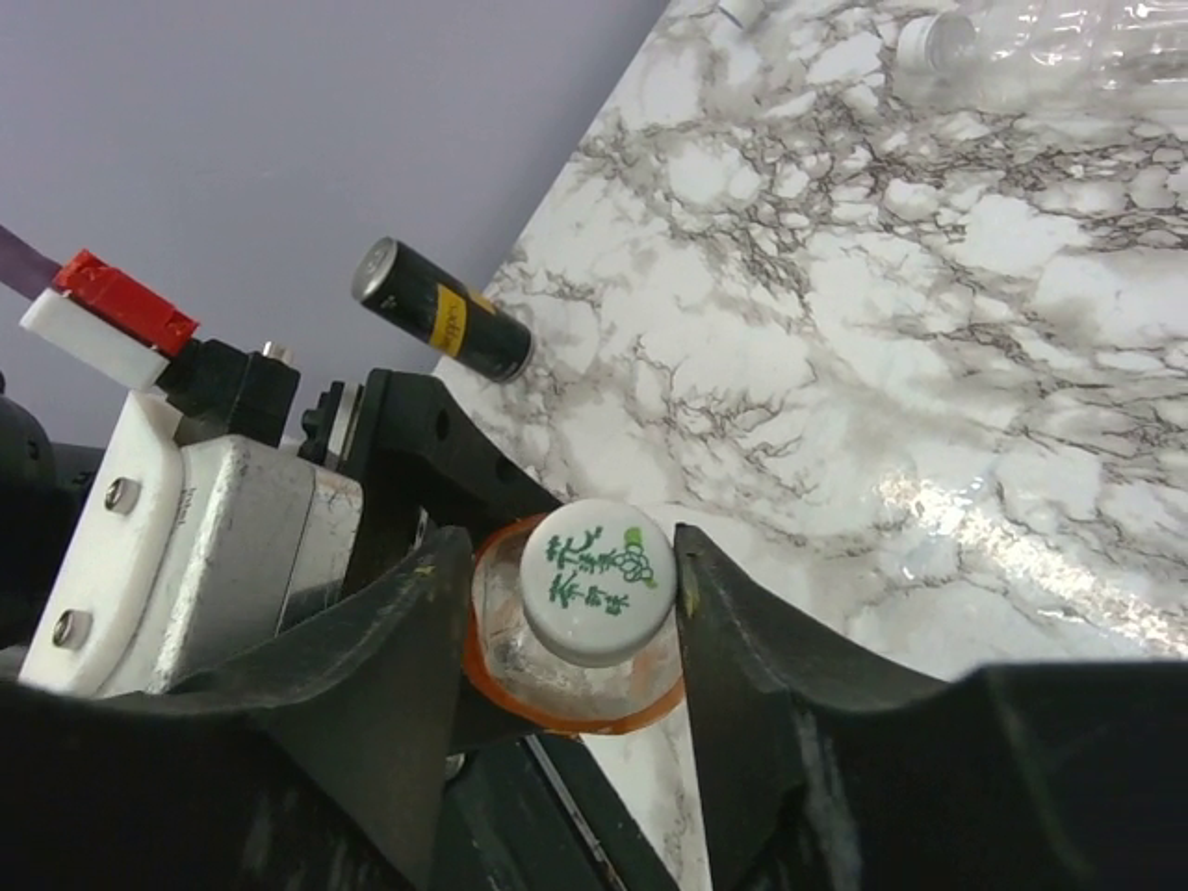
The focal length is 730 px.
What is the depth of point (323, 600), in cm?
11.4
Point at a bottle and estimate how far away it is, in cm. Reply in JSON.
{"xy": [570, 641], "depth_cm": 13.2}
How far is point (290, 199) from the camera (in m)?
0.632
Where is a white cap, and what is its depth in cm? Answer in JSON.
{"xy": [596, 565], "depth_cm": 13.5}
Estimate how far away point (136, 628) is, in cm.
9.9
